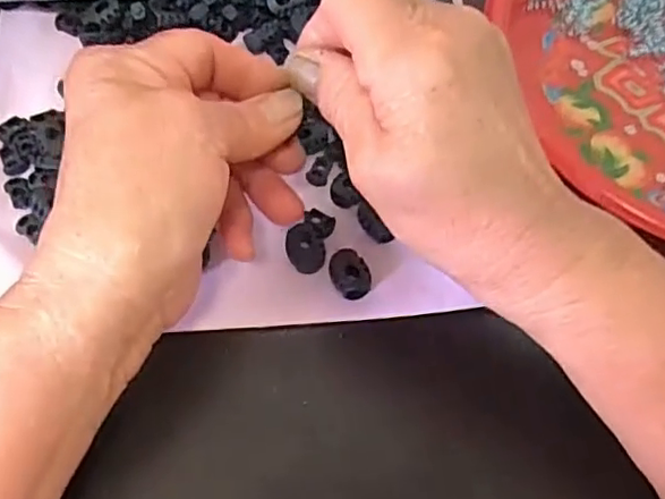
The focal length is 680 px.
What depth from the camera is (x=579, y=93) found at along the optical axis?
369 mm

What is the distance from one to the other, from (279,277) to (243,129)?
0.262 ft

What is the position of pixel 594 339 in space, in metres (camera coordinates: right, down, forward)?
(0.085, 0.029, 0.223)

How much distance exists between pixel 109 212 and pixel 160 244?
0.018 meters

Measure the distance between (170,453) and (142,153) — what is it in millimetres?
168

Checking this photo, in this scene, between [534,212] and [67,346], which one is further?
[534,212]

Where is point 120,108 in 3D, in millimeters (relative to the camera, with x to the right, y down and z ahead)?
(-67, -45, 211)

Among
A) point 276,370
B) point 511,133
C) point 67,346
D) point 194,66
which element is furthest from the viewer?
point 276,370

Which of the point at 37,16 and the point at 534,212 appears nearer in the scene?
the point at 534,212

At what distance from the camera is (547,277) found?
0.729 feet

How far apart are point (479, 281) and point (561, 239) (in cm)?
2.9

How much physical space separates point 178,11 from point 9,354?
22.5 centimetres

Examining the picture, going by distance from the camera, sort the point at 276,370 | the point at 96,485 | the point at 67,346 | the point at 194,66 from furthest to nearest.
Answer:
the point at 276,370 → the point at 96,485 → the point at 194,66 → the point at 67,346

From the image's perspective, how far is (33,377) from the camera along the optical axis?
192 millimetres

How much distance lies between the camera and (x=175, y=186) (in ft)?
0.671

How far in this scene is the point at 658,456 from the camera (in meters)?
0.234

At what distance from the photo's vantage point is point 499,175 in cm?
21.6

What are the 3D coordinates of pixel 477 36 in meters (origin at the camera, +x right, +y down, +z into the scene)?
(0.046, -0.067, 0.216)

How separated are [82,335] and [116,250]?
0.027m

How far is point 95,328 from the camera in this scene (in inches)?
7.84

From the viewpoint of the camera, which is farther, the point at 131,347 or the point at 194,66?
the point at 194,66

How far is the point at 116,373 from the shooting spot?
0.214 metres

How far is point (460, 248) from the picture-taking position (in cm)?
22.3
